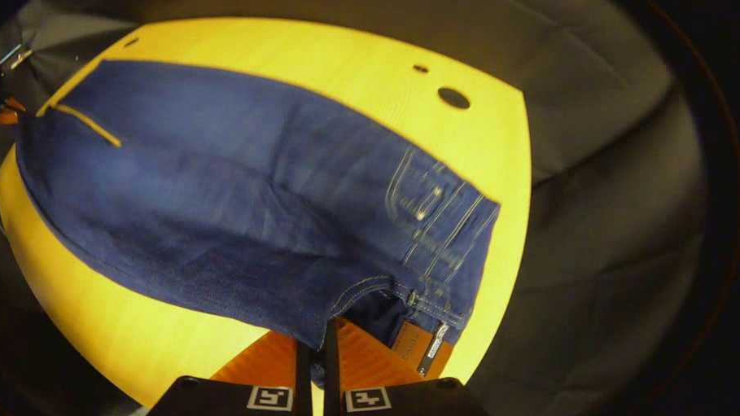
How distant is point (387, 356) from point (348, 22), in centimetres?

roughly 57.2 cm

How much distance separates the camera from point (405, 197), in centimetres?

roughly 26.7 cm

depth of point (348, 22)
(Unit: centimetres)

roughly 39.3 cm

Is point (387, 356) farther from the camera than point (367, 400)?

yes

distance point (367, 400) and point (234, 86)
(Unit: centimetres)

roughly 38.4 cm

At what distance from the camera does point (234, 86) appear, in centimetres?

roughly 28.3 cm

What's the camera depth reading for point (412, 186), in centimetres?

roughly 27.5 cm

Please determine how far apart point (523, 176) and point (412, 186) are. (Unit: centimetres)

roughly 20.5 cm

